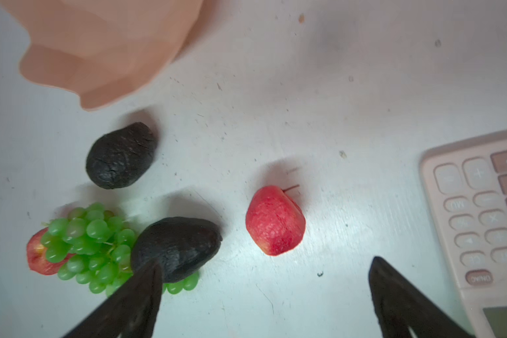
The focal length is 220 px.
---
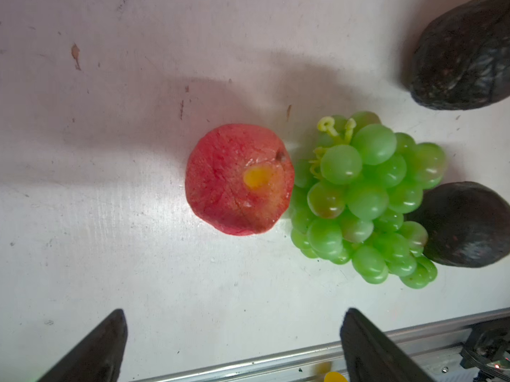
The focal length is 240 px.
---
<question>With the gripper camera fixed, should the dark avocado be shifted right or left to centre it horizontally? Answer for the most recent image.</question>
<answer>left</answer>
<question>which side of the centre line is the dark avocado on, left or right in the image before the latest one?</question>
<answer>left</answer>
